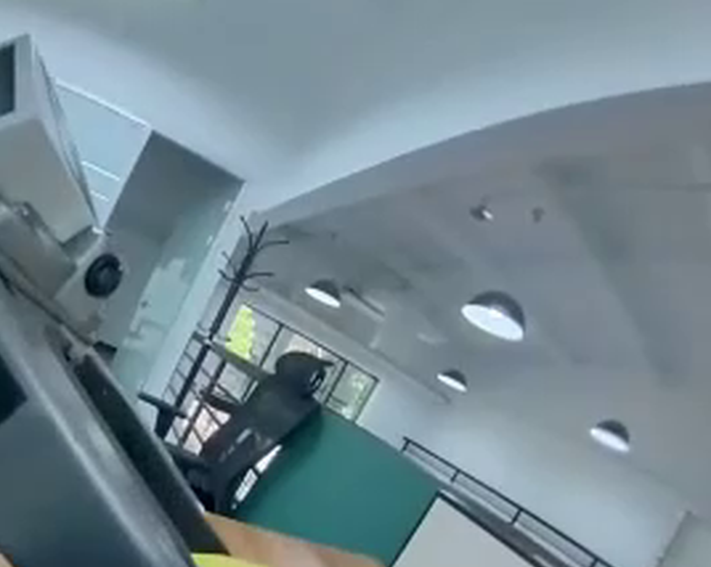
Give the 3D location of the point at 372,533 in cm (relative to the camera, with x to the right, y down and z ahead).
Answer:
(8.1, 59.5, 88.9)

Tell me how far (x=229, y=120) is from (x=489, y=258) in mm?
2932

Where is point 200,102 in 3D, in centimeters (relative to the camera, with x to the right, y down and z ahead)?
(-112.0, -152.1, 311.8)

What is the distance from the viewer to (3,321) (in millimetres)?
74

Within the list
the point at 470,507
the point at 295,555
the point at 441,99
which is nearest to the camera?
the point at 295,555

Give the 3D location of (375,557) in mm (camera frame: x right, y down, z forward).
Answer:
(92, 626, 835)

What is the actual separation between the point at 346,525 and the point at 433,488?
0.283 metres

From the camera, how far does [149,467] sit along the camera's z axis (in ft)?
0.403

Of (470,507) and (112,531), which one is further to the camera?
(470,507)

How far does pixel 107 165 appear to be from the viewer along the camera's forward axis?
2735 mm

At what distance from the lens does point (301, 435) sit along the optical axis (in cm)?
135.0

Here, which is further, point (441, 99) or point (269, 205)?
point (269, 205)

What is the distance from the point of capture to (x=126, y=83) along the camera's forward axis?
2802mm

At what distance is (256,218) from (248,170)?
405 millimetres

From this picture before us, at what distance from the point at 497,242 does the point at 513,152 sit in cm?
281.9

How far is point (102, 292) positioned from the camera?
13.3 centimetres

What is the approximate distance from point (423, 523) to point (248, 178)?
10.224 ft

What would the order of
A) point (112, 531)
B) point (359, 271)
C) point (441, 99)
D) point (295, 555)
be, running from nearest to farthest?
point (112, 531) → point (295, 555) → point (441, 99) → point (359, 271)

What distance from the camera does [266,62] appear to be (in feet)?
9.911

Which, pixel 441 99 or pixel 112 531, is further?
pixel 441 99

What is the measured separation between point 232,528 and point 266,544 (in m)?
0.072

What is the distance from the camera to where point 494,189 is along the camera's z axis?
12.057 feet

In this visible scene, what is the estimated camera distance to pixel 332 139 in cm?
290.7
